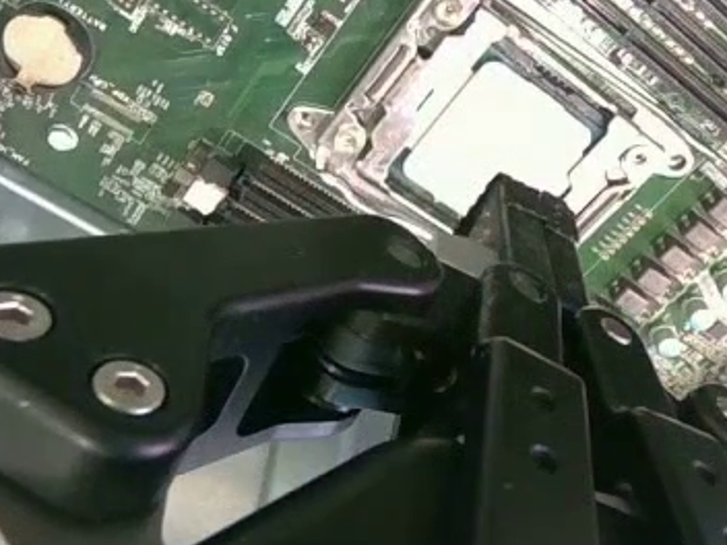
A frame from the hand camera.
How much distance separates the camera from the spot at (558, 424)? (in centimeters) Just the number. 9.0
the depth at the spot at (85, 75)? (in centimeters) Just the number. 23.9
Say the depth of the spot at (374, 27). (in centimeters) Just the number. 22.4
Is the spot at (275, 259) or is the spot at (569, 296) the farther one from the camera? spot at (569, 296)
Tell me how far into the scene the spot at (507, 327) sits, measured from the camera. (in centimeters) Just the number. 11.1
